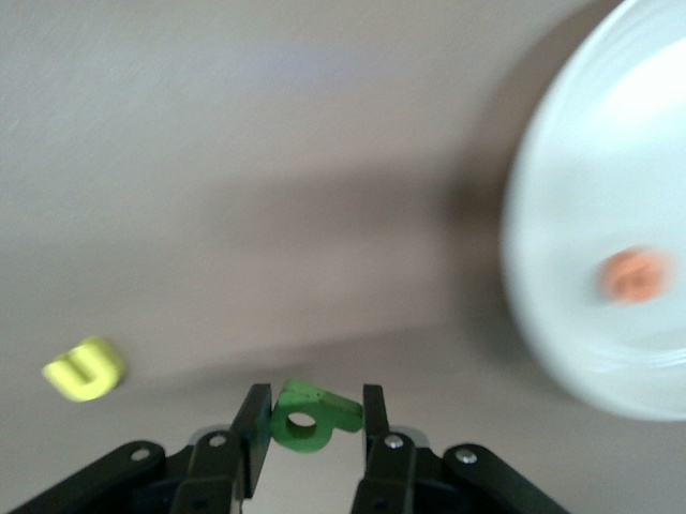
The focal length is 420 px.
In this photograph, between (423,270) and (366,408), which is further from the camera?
(423,270)

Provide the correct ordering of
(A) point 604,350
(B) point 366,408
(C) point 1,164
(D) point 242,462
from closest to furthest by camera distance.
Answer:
(D) point 242,462 < (B) point 366,408 < (C) point 1,164 < (A) point 604,350

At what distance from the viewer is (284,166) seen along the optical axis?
172mm

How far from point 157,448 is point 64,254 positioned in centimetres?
10.5

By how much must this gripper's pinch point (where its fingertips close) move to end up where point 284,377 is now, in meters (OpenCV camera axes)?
(-0.018, -0.003, 0.034)

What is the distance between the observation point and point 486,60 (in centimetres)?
16.7

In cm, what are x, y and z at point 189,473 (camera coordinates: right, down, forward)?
(-3.9, 5.4, 10.3)

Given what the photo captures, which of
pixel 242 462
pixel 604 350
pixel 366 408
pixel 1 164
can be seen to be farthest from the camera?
pixel 604 350

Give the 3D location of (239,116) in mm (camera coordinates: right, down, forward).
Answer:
(-43, -57, 166)

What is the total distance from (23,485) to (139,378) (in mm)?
82

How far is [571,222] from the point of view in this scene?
0.183 m

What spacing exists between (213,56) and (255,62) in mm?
16

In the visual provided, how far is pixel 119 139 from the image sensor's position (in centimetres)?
16.4

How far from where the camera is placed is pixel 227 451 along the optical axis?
4.45 inches

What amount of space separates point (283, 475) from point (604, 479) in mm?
178

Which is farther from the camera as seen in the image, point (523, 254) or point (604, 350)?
point (604, 350)

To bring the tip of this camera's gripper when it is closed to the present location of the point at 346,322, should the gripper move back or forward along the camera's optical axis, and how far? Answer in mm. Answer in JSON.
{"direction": "forward", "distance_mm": 29}

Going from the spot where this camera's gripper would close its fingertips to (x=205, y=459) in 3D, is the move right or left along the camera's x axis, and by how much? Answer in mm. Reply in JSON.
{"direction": "left", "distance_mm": 26}

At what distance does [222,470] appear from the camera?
0.104 meters

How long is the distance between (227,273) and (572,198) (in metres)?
0.154

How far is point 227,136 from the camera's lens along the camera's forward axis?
16.7 cm

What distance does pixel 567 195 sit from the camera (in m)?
0.179

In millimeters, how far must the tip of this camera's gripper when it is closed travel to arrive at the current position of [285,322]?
44

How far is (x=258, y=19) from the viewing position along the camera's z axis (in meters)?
0.158

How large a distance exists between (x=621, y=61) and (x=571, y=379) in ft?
0.443

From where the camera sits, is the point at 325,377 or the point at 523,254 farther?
the point at 325,377

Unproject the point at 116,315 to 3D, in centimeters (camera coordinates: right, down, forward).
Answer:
(-10.1, 2.5, 18.2)
